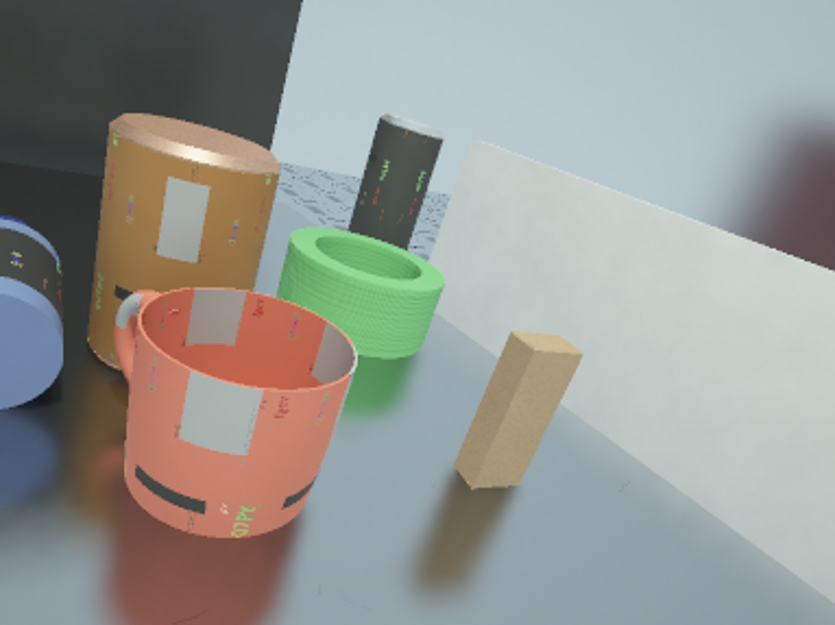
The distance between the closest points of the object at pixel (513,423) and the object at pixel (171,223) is 12.1 cm.
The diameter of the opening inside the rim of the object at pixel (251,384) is 7.5 cm.
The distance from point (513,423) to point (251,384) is 11.8 cm.
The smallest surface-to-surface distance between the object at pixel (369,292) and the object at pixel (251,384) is 10.7 cm.
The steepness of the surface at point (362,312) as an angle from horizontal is 90 deg.
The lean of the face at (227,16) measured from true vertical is 0 deg.
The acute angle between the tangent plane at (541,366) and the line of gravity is 0 deg.
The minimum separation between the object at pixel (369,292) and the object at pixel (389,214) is 2.1 cm.
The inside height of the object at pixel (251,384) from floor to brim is 5.9 cm.
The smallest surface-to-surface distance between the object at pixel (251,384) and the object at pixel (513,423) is 7.4 cm.
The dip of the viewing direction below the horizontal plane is 19 deg.
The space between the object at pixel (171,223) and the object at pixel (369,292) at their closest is 5.5 cm.
